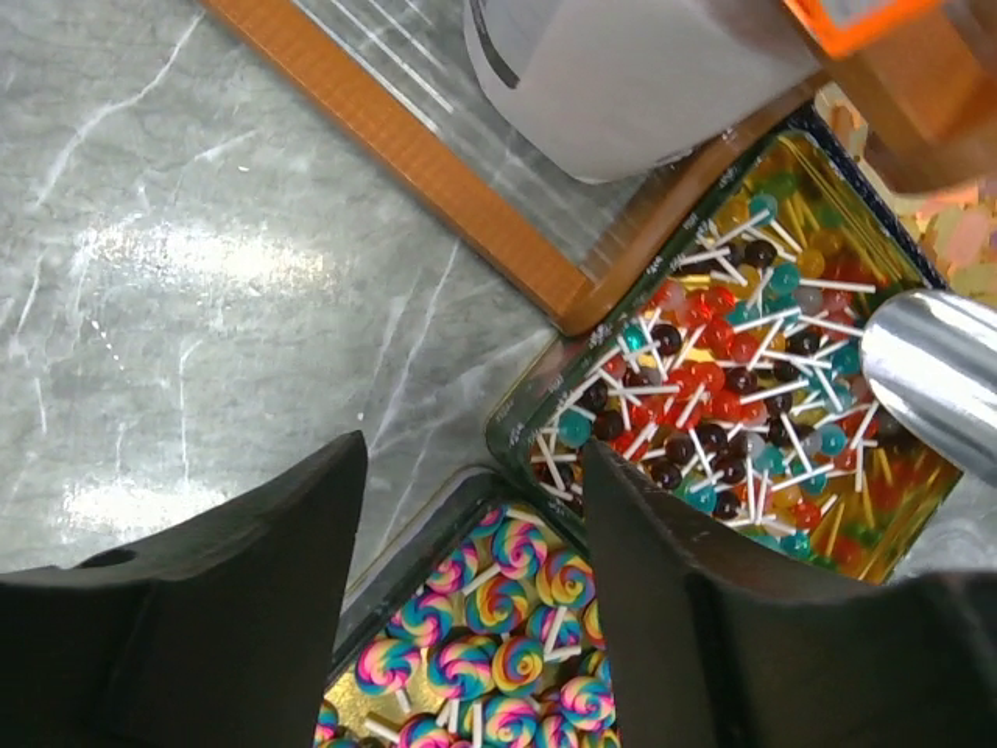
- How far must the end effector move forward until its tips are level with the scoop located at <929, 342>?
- 8.8 cm
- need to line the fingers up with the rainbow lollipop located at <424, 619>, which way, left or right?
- left
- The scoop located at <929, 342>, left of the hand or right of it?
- right
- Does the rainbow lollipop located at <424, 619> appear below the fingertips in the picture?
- yes
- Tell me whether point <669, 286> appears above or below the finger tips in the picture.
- above
